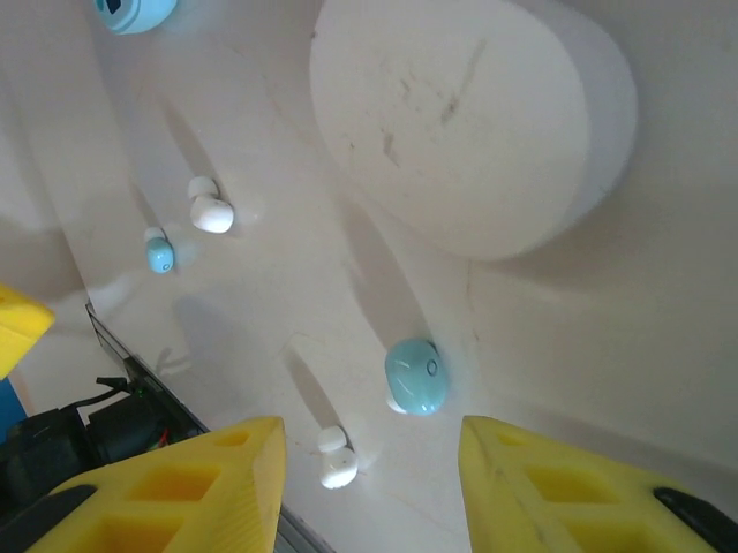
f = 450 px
- closer to camera: the light blue earbud @ <415, 377> or the closed white case @ <473, 115>? Tell me briefly.
- The closed white case, I think.
- Depth ordering question: pixel <706, 311> in front of pixel <360, 213> relative to the camera?
- yes
- What depth would a depth sensor at the camera report for pixel <47, 166>? Report lengths in inches. Tell me briefly.
- 21.0 in or so.
- Give the 3D distance separating the light blue earbud @ <415, 377> and the closed white case @ <473, 115>. Report lengths in inches. Tell me briefly.
- I'd say 3.0 in.
- Tell me how far into the scene pixel <432, 332> sits, measured from the camera. Report lengths in inches. Tell me briefly.
- Its depth is about 5.0 in.
- Pixel <364, 417> — depth? Report lengths in inches. Tell me briefly.
- It's about 6.7 in away.
